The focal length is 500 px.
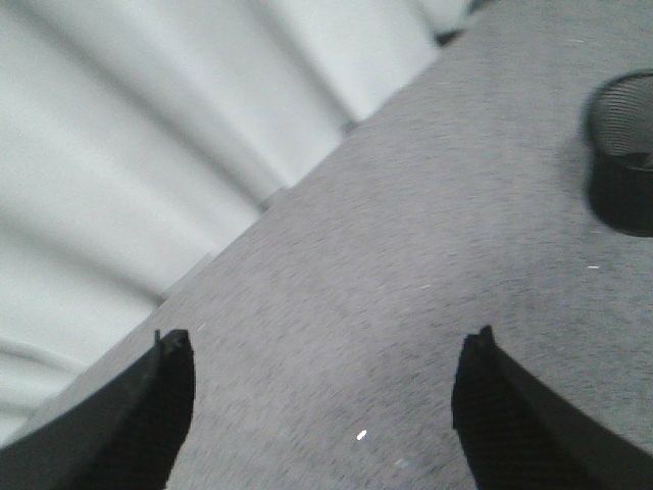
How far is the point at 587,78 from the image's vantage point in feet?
1.627

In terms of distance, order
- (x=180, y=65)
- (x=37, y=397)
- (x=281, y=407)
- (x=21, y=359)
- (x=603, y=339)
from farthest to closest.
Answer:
(x=37, y=397) > (x=21, y=359) > (x=281, y=407) > (x=180, y=65) > (x=603, y=339)

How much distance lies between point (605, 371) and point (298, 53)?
37.1cm

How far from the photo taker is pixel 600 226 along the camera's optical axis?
420 millimetres

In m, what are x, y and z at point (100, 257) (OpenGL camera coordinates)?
(-0.223, -0.033, -0.499)

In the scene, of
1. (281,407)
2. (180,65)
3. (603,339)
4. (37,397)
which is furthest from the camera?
(37,397)

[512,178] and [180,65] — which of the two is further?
[512,178]

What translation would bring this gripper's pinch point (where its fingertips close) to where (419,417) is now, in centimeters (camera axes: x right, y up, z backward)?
(7.3, -11.9, -28.3)

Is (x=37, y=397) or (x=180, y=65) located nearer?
(x=180, y=65)

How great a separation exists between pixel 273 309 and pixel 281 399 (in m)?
0.087

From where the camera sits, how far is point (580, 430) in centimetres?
7.6

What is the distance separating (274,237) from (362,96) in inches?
7.10

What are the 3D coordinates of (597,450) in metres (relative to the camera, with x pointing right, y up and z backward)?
(0.038, -0.032, -0.071)

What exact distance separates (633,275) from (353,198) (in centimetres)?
25.7

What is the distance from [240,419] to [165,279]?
0.185 m

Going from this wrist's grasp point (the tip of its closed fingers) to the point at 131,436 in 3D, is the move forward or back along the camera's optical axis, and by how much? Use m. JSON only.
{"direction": "back", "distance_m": 0.038}

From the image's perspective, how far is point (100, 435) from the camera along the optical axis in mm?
71

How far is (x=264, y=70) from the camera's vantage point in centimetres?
46.2

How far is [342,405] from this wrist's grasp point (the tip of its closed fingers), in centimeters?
33.2

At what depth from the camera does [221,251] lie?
55.9cm

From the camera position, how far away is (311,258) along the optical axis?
51.1 centimetres

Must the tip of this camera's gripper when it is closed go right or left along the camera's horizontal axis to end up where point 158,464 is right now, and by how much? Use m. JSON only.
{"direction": "left", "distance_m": 0.030}

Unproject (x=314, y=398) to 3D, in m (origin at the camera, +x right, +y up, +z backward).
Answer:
(-0.011, -0.151, -0.438)

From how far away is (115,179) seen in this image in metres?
0.437

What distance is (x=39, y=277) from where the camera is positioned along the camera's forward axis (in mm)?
448

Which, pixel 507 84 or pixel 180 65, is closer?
pixel 180 65

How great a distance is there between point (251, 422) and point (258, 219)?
8.40 inches
